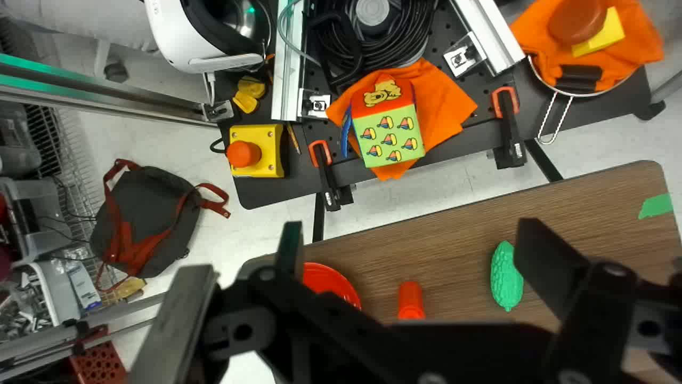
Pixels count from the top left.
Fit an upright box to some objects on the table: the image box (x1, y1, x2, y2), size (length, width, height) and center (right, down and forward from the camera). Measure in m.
- orange plastic cylinder: [226, 141, 262, 168], [0.033, 0.032, 0.100], [-0.129, -0.057, 0.584] m

